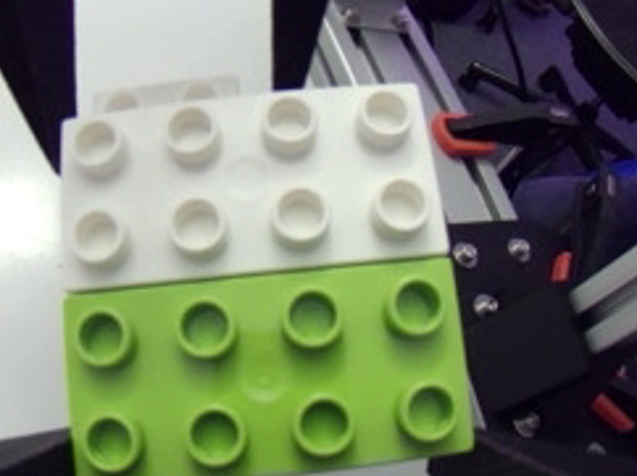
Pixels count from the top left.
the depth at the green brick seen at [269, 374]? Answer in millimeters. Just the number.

97

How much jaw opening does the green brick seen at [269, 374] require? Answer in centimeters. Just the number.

3.3

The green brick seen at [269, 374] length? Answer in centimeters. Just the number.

6.7

